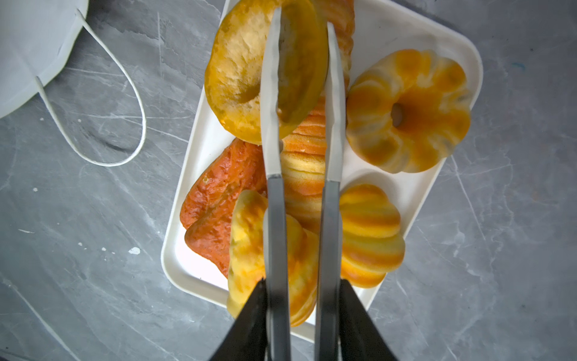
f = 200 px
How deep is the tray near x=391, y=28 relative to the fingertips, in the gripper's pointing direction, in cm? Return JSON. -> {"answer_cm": 14.4}
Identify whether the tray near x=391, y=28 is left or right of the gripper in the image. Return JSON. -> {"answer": "right"}
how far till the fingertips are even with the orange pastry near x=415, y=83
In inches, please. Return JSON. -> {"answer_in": 3.5}
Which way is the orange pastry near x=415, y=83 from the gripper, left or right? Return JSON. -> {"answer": "right"}
